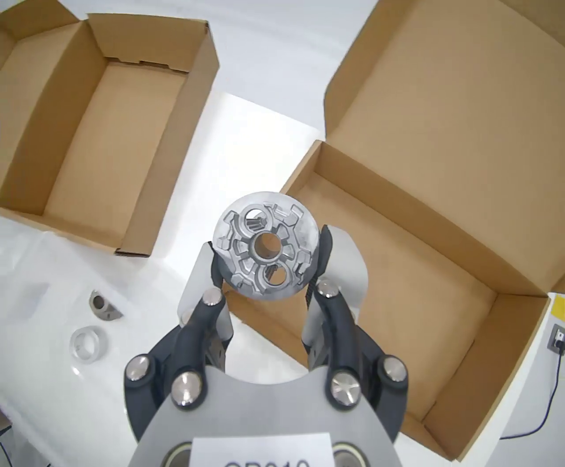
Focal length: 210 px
Input: Say how much deeper pixel (91, 96) sits than pixel (108, 313).
(A) 2 in (B) 1 in
Output: (A) 2 in
Input: What's the depth to pixel (440, 360)?
(A) 19 in (B) 10 in
Output: (B) 10 in
Input: Depth to pixel (79, 22), please.
(A) 11 in (B) 5 in
Output: (A) 11 in
Input: Tell me the distance between the camera and pixel (72, 256).
(A) 6 in (B) 12 in (C) 23 in
Output: (B) 12 in
Input: What distance is pixel (93, 428) from the camera at?
(A) 11 in (B) 21 in
Output: (A) 11 in
